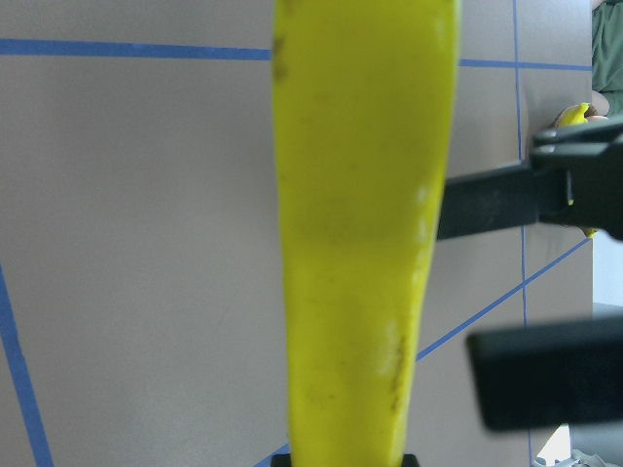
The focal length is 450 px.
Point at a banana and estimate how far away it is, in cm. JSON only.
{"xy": [364, 70], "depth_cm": 10.5}
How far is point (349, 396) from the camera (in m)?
0.142
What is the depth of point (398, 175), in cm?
11.8
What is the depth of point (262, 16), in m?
0.420
